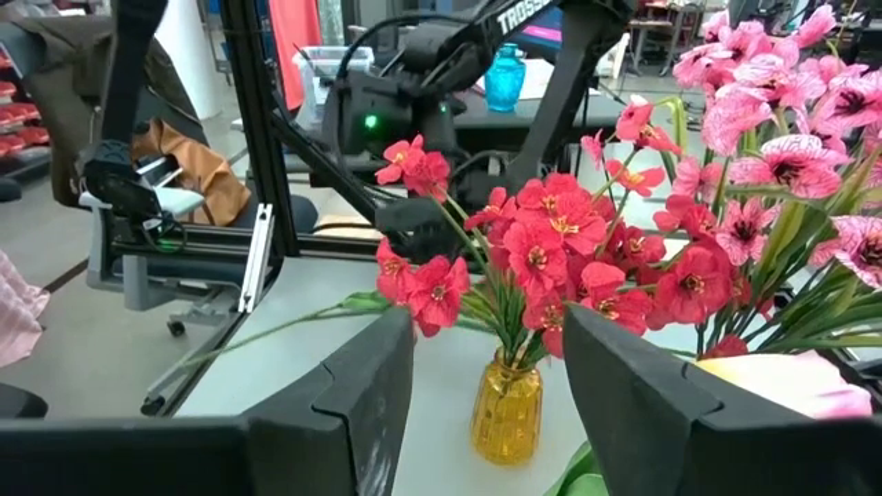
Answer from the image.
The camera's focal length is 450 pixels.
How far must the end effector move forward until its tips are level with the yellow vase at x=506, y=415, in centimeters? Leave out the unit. 22.0
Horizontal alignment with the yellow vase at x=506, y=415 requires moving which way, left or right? right
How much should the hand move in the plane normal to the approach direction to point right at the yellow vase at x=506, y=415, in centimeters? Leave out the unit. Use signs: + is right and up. 4.2, -21.8
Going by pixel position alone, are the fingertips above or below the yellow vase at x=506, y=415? above
